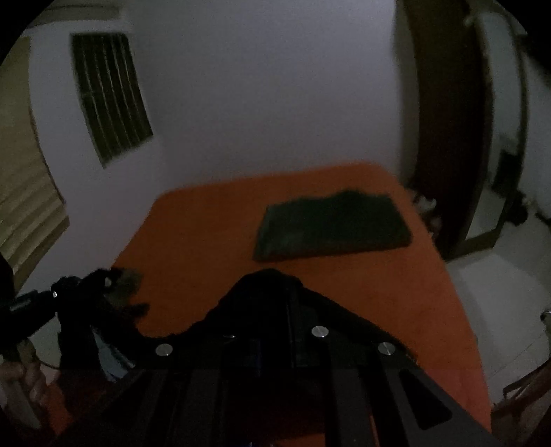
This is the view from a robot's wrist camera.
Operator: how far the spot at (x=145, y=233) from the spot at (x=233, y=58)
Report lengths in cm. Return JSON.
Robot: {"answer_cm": 108.8}
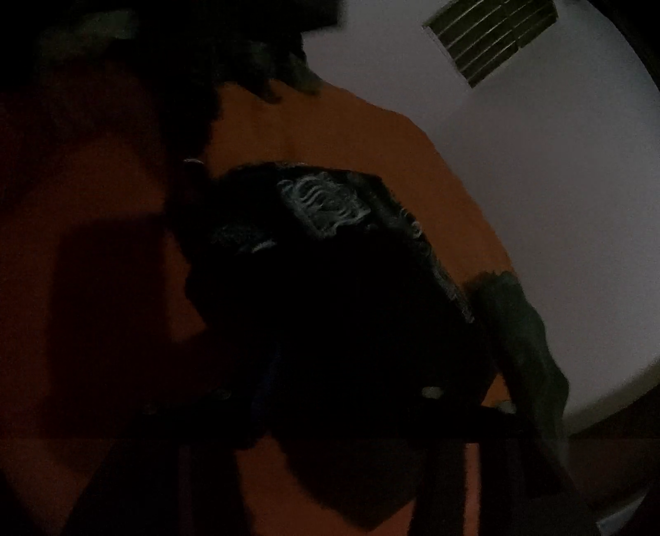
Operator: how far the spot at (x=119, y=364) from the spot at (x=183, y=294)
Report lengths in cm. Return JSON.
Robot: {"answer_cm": 7.0}
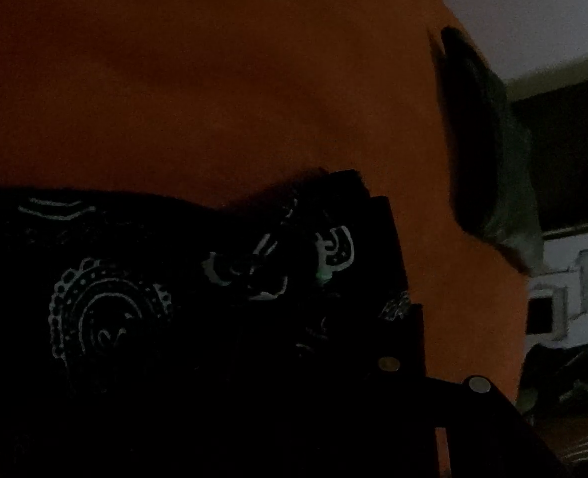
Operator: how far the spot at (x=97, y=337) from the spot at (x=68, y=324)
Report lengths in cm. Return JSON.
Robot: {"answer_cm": 1.1}
